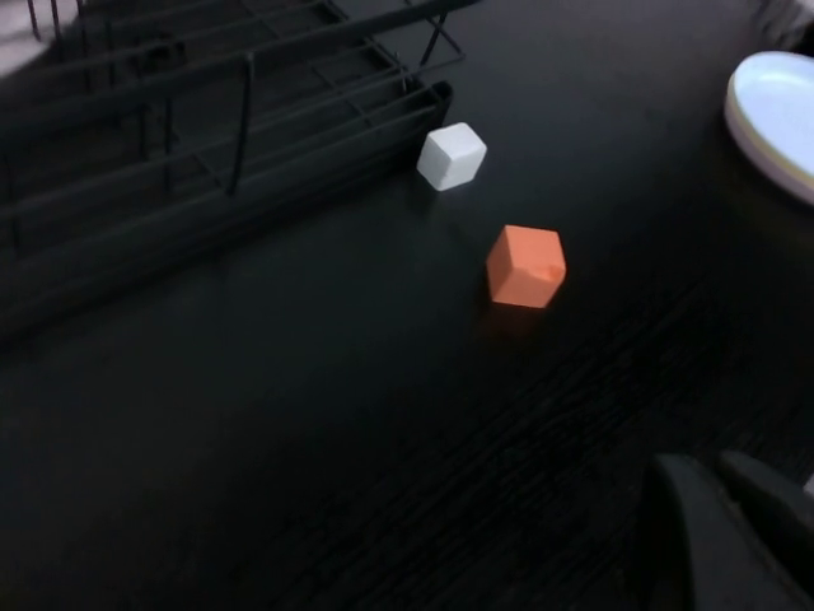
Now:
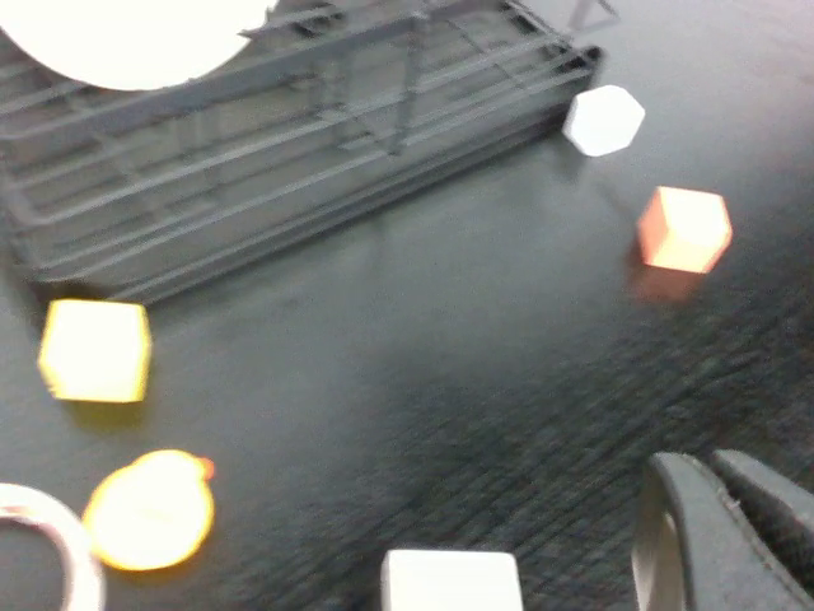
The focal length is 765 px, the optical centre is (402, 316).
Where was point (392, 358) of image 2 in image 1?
[219, 414]
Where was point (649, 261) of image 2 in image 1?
[494, 298]
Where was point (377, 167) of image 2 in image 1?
[210, 208]
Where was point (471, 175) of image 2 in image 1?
[315, 213]
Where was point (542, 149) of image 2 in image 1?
[394, 184]
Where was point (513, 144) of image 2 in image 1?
[360, 181]
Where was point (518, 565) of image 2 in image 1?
out of view
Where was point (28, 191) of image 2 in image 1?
out of view
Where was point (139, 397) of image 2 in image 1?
out of view
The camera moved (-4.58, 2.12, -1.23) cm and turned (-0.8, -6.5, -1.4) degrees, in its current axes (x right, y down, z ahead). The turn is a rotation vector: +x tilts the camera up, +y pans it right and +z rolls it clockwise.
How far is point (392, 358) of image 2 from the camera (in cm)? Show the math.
In image 1: (219, 414)
Lens distortion: small
Without the rotation = (219, 414) rotated by (0.8, 6.5, 1.4) degrees = (307, 398)
Parallax in x = 307 − 392 = -85 px
Pixels from centre = 307 − 402 = -95 px
Depth = (focal length × move right − pixels from centre × move ahead) ÷ parallax = (765 × (-4.58) − (-95) × (-1.23)) ÷ (-85) = (-3503.7 − 116.85) ÷ (-85) = -3620.55 ÷ (-85) = 42.6 cm
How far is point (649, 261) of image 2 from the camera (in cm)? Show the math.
In image 1: (494, 298)
Lens distortion: small
Without the rotation = (494, 298) rotated by (0.8, 6.5, 1.4) degrees = (584, 290)
Parallax in x = 584 − 649 = -65 px
Pixels from centre = 584 − 402 = 182 px
Depth = (focal length × move right − pixels from centre × move ahead) ÷ parallax = (765 × (-4.58) − 182 × (-1.23)) ÷ (-65) = (-3503.7 − (-223.86)) ÷ (-65) = -3279.84 ÷ (-65) = 50.5 cm
